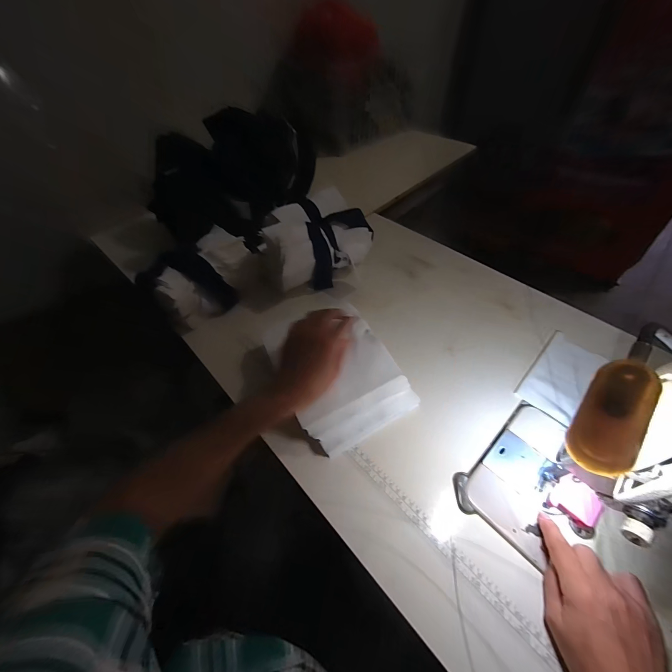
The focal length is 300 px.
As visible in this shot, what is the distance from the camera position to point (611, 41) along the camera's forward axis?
1160 mm

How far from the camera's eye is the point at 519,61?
56.24 inches

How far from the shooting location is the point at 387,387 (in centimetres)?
39.7

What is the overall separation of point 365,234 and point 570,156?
1463 mm

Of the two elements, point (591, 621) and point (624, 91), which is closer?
point (591, 621)

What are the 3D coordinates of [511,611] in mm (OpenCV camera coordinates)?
(173, 270, 293)

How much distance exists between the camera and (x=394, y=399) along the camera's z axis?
404 mm

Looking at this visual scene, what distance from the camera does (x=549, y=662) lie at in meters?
0.270

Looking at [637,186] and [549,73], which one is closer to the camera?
[637,186]

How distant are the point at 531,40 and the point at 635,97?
0.558 m

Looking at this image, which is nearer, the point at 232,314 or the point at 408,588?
the point at 408,588

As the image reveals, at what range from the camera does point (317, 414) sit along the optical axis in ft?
1.224

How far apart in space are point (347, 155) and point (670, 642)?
1.255m

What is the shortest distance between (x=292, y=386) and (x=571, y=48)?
1.902 metres

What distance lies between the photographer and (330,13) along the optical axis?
2.852 ft

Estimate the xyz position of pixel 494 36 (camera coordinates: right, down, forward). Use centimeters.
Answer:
(76.9, -145.3, 144.3)

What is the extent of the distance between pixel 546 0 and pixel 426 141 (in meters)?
0.955

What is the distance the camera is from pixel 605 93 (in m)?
1.218

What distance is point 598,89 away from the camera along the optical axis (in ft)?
4.059

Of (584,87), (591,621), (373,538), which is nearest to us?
(591,621)

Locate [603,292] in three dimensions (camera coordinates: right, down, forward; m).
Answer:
(1.380, -0.227, 1.535)

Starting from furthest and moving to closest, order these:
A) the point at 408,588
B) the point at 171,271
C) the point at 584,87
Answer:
the point at 584,87 → the point at 171,271 → the point at 408,588

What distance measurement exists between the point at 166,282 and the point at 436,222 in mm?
1862
